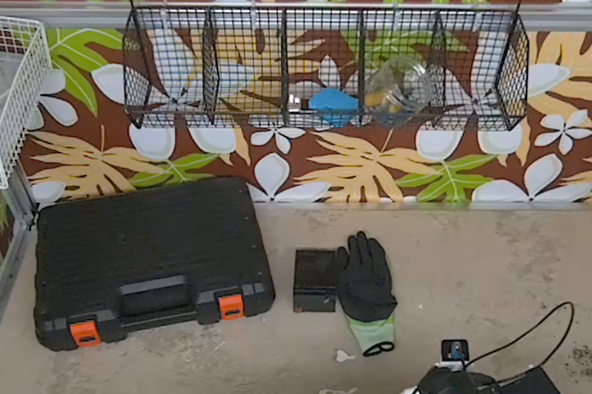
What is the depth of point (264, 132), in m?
1.15
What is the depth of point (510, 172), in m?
1.21
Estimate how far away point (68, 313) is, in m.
0.98
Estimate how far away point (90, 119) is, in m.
1.11
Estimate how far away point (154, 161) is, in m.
1.19
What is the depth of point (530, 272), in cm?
113.3
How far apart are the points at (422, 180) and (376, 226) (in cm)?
12.8
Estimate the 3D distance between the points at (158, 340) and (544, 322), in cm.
59.0
